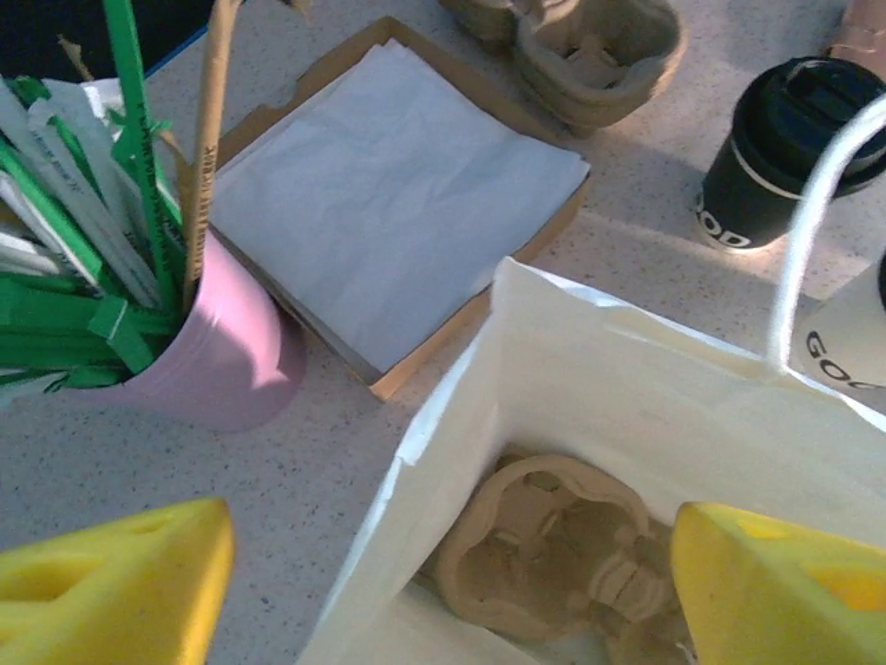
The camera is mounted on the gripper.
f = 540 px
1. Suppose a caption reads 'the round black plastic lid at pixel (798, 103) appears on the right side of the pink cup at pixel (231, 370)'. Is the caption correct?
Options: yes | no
yes
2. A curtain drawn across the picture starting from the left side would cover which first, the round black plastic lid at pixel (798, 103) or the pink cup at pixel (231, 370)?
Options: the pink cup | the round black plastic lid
the pink cup
